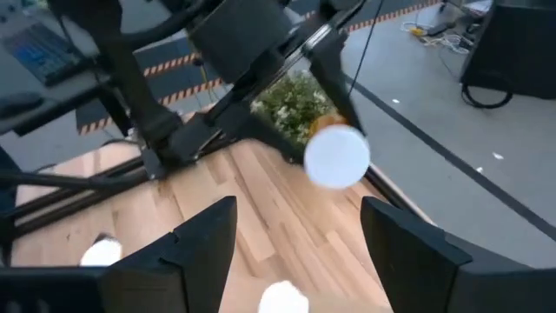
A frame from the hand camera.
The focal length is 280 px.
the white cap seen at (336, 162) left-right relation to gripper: right
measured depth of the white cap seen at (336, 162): 0.202 meters
